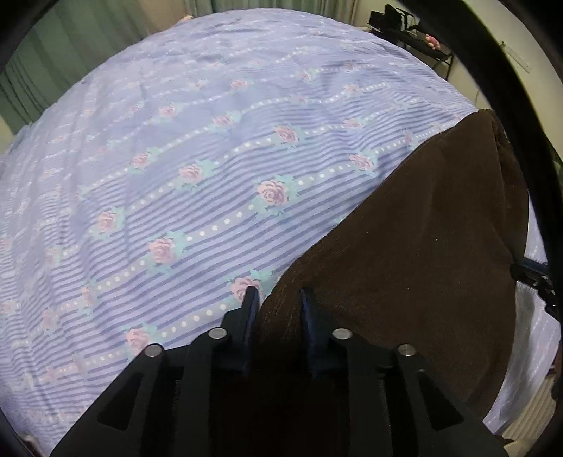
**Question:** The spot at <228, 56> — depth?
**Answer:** 24.1 centimetres

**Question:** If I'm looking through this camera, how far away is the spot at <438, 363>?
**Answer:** 10.1 centimetres

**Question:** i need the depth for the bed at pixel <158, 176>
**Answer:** 15.8 centimetres

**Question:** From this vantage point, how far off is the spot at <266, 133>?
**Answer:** 17.6 centimetres

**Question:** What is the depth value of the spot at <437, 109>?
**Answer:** 22.9 centimetres

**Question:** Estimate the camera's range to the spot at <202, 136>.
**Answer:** 17.4 centimetres

